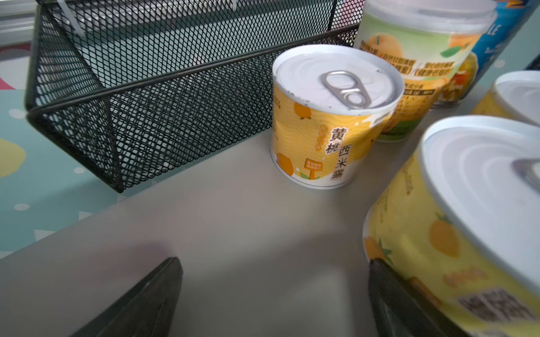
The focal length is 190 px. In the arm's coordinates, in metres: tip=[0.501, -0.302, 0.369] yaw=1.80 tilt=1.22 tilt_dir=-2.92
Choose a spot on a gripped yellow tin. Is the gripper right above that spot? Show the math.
Gripped yellow tin: pixel (338, 89)
Going straight down, the gripper lands at: (271, 275)
Error right in the picture ≈ 0.036 m
Error up in the picture ≈ 0.068 m
Picture right, in the arm's axes = (cos(yaw), sin(yaw)) = (cos(1.80), sin(1.80)) = (-0.227, 0.974)
Picture up, in the arm's axes = (-sin(yaw), cos(yaw)) = (-0.974, -0.227)
Move = error right · picture right + error up · picture up = 0.036 · (-0.227, 0.974) + 0.068 · (-0.974, -0.227) = (-0.074, 0.020) m
New position = tip + move = (0.501, -0.302) + (-0.074, 0.020) = (0.427, -0.282) m
Length of the move = √((-0.074)² + 0.020²) = 0.077 m
Lined up (within 0.02 m)? 0.077 ≥ 0.02, so no
